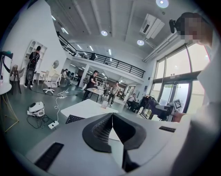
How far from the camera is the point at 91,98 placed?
10.004 ft

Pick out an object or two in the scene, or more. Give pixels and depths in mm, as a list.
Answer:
- keyboard (74, 118): 395 mm

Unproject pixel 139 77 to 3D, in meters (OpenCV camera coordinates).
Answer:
(2.425, -0.819, 4.091)

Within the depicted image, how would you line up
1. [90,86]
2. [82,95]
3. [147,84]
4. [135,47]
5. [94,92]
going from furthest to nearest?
[135,47] → [147,84] → [82,95] → [90,86] → [94,92]

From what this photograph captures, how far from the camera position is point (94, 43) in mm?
4947

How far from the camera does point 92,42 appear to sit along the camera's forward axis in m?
4.94

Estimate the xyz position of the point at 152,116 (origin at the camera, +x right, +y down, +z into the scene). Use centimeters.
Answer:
(221.6, 162.1, 216.9)

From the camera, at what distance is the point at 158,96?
93.91 inches

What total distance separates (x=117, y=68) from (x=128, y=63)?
4.220ft

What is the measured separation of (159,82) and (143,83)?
1491mm

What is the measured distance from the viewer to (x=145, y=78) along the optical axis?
387.2 cm

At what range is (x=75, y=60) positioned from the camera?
15.031 ft

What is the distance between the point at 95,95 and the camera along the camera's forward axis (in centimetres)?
406.5

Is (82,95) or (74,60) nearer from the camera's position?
(82,95)

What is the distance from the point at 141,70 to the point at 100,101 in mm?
4459

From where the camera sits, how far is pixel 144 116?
2745 millimetres

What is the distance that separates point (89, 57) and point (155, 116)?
23.874 ft

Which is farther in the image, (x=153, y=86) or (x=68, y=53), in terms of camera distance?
(x=68, y=53)
